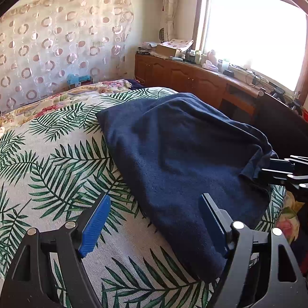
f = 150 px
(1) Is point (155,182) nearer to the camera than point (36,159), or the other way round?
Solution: Point (155,182).
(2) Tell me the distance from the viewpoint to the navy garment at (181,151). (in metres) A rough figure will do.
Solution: 0.20 metres.
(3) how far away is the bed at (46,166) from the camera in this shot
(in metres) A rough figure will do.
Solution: 0.18 metres.
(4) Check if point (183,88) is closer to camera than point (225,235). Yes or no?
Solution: No.
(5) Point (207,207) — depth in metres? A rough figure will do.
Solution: 0.09 metres.
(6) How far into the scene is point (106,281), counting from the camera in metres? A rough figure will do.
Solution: 0.09 metres.
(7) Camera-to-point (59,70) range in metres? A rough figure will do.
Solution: 1.34 metres.
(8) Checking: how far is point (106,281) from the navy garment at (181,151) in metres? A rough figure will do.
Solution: 0.18 metres.
